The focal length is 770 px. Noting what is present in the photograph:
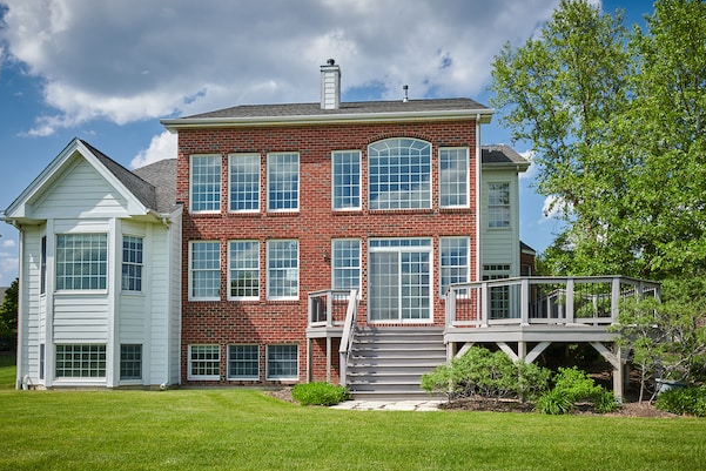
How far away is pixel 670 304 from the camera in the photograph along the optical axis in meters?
15.0

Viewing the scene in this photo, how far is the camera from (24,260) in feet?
69.7

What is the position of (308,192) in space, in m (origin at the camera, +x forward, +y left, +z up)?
(21.78, 1.27, 1.23)

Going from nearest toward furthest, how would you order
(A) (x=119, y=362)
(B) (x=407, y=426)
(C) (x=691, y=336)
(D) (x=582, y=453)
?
(D) (x=582, y=453)
(B) (x=407, y=426)
(C) (x=691, y=336)
(A) (x=119, y=362)

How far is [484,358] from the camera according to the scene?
1561cm

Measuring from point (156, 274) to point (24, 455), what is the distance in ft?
37.8

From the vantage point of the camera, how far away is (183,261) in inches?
860

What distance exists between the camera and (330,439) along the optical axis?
10.8 m

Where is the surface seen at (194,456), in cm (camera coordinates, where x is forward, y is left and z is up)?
(974, 201, -280)

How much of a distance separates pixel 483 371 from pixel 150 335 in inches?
386

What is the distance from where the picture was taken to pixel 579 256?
21439 mm

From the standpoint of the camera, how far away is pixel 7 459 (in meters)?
9.57

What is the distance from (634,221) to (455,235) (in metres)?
4.73

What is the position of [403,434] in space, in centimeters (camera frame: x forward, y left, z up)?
(1135, -75, -293)

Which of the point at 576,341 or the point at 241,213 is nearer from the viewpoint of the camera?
the point at 576,341

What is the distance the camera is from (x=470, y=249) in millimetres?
21166

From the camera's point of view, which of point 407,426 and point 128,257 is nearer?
point 407,426

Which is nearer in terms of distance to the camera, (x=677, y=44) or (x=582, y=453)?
(x=582, y=453)

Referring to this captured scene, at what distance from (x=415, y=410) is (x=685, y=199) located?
379 inches

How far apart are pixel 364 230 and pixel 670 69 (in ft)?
30.8

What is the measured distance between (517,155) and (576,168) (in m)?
1.84

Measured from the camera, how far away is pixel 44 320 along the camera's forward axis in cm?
2075

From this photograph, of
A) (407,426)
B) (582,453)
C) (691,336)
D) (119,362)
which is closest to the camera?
(582,453)
